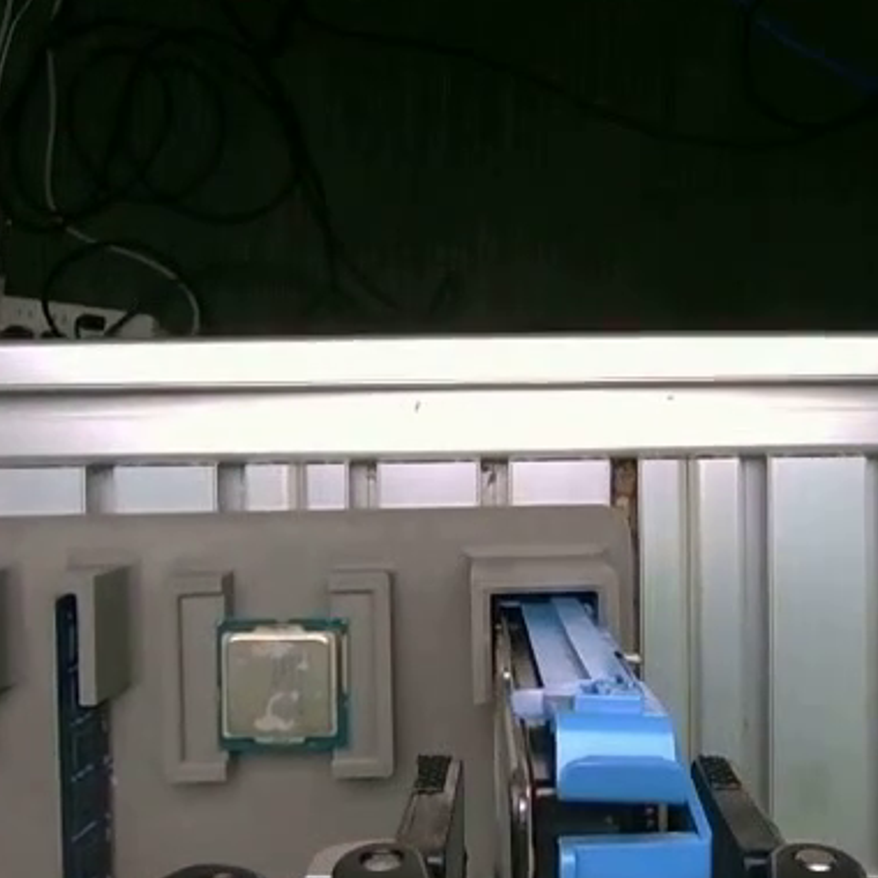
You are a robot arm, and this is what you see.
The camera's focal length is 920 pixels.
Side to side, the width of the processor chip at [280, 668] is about 3 cm.
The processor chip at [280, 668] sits 25 cm from the camera.
